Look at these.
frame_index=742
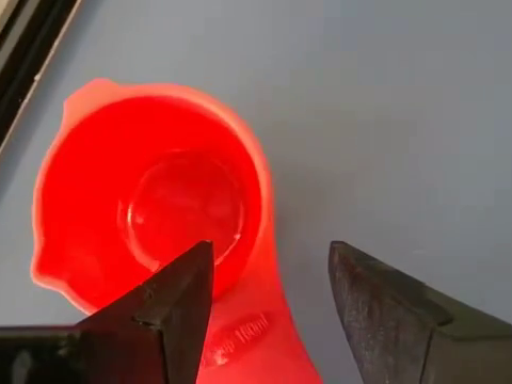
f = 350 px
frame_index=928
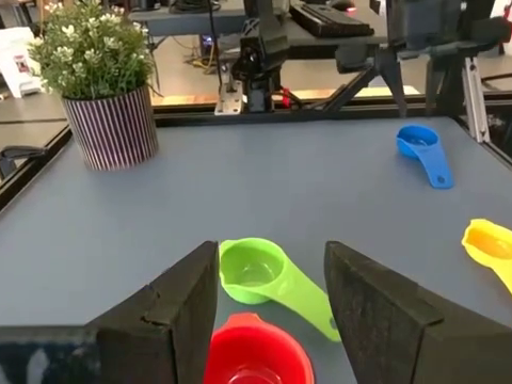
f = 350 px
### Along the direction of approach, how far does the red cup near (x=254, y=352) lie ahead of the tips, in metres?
0.096 meters

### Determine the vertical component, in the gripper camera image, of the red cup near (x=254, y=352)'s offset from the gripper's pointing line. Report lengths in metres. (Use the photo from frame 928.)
Down: 0.133 meters

